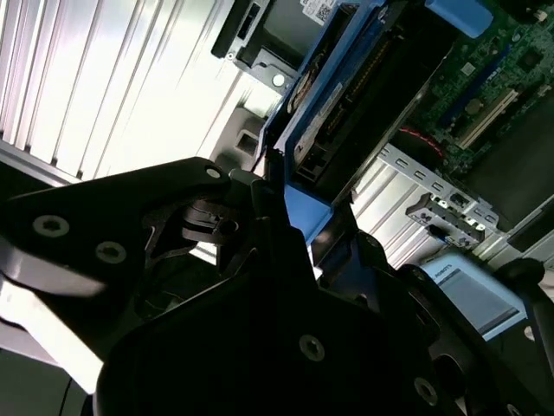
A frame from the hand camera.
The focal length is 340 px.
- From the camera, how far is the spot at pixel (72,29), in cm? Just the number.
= 41.4
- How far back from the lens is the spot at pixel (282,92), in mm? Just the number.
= 276
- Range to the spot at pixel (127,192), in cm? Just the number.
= 8.4
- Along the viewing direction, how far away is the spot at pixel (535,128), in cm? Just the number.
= 40.8
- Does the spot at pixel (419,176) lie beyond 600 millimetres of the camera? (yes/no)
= No.
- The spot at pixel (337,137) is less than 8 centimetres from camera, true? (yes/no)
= No.
